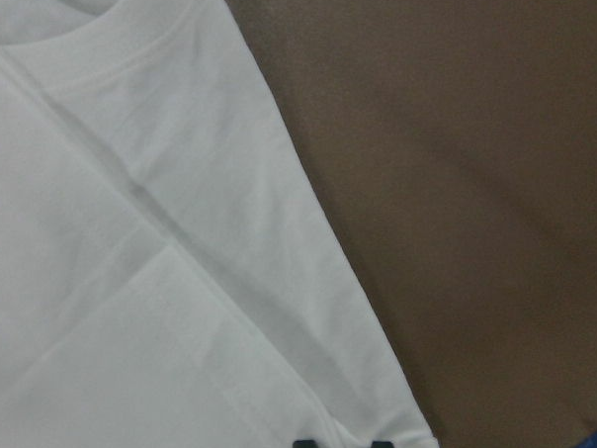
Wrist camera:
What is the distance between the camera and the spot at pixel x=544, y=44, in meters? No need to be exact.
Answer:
0.16 meters
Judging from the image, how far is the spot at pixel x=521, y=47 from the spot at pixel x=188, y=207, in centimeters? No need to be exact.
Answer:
13 centimeters
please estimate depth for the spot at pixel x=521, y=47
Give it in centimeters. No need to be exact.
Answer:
16 centimeters
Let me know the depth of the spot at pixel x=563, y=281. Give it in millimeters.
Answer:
152 millimeters
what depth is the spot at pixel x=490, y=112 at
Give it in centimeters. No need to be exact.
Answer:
16 centimeters
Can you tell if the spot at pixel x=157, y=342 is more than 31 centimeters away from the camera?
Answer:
no
